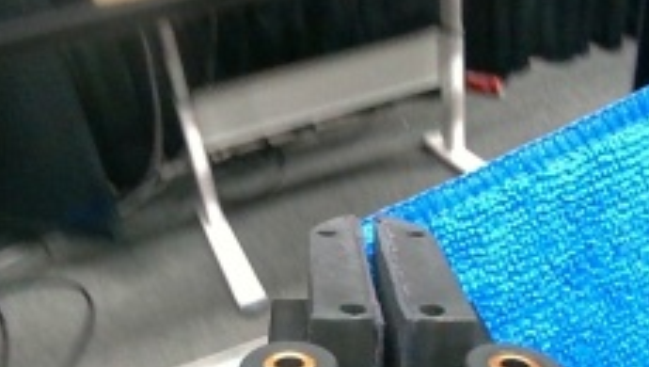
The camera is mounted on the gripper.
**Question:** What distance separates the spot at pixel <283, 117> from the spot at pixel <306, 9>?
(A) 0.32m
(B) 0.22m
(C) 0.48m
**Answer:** C

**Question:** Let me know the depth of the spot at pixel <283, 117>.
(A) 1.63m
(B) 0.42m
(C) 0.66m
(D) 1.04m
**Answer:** A

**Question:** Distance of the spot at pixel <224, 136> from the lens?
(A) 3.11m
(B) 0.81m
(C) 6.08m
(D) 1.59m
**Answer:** D

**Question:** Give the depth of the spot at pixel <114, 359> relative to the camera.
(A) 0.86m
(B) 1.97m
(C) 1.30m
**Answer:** C

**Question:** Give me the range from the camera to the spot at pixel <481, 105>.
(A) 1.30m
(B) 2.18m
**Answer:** B

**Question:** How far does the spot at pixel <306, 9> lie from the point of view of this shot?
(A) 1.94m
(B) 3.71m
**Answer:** A

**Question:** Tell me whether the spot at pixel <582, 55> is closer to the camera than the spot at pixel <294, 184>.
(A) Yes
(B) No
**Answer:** B

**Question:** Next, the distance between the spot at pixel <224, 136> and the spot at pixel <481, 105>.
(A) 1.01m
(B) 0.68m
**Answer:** A

